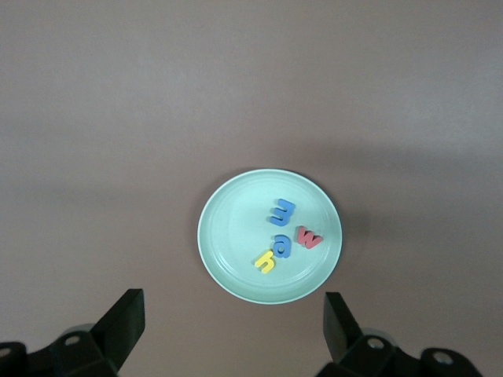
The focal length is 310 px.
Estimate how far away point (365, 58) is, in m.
0.388
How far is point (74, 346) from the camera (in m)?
0.104
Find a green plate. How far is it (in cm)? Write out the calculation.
Position in the image: (236, 232)
Endpoints: (198, 236), (341, 236)
Apparent span = 341 - 198 = 143 px
Real span ~ 19.8 cm
Depth = focal length * real span / apparent span = 310 * 19.8 / 143 = 42.9 cm
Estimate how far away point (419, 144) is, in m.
0.409
